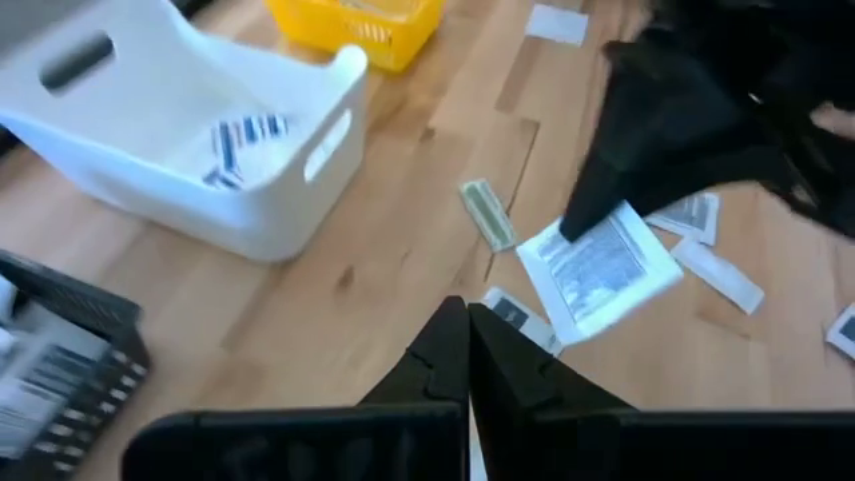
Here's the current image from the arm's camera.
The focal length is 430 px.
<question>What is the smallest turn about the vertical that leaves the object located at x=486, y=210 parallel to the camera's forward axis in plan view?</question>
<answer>27°.</answer>
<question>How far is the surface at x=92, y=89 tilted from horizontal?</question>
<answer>80°.</answer>
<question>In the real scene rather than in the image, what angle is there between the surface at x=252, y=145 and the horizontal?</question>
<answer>2°.</answer>
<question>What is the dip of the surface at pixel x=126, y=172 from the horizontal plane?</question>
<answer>85°.</answer>
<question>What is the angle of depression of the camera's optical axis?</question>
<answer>56°.</answer>
